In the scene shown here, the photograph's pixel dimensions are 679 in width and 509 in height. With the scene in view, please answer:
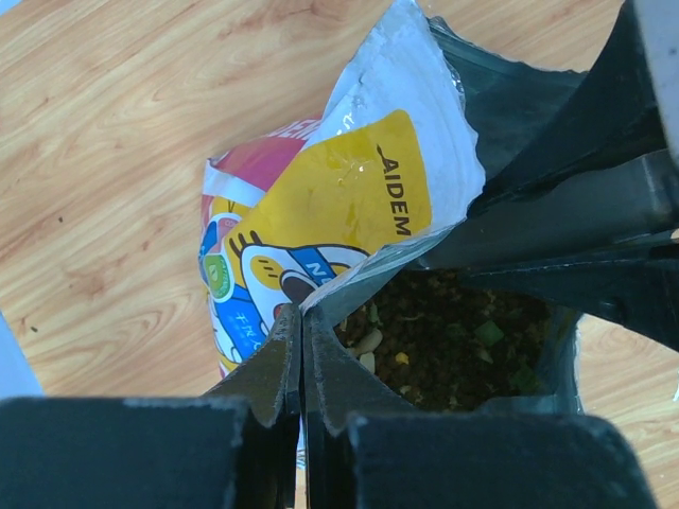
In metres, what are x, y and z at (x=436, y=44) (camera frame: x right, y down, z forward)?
(0.032, -0.070, 0.156)

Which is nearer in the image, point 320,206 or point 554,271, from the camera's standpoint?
point 554,271

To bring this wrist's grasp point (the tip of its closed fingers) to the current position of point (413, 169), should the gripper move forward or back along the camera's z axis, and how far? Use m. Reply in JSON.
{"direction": "forward", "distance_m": 0.030}

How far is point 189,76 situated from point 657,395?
0.509 m

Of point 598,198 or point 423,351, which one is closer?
point 598,198

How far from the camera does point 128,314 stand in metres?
0.442

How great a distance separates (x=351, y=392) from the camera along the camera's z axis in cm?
8.0

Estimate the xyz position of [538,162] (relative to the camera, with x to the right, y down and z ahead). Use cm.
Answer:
(5.8, -2.7, 13.9)

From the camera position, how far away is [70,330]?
17.62 inches

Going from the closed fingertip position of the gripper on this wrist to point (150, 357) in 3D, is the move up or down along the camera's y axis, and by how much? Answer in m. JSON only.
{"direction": "down", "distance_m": 0.085}

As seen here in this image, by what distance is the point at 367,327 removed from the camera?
30.3cm

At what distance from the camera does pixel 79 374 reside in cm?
45.1

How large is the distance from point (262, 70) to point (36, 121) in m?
0.232

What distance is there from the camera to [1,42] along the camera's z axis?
1.399 feet

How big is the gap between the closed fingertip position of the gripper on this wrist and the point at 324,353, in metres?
0.050

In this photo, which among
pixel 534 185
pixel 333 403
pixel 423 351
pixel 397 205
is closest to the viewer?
pixel 333 403

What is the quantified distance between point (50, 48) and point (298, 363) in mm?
480

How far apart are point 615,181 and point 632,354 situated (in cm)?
36.0

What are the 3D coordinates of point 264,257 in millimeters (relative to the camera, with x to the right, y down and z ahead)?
(-38, 1, 228)

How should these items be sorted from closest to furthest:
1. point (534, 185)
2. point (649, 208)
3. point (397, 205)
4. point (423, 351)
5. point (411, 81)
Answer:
point (649, 208) → point (534, 185) → point (411, 81) → point (397, 205) → point (423, 351)

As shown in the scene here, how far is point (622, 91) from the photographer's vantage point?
0.318ft

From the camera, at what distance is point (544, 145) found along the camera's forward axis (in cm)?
13.6

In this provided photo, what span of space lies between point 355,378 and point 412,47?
12.0cm

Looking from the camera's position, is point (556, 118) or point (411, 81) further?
point (411, 81)

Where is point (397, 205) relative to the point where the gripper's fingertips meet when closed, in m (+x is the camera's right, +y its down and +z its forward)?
(0.035, -0.039, 0.038)

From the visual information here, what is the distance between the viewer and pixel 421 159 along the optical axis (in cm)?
17.4

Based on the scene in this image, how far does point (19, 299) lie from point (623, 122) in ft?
1.733
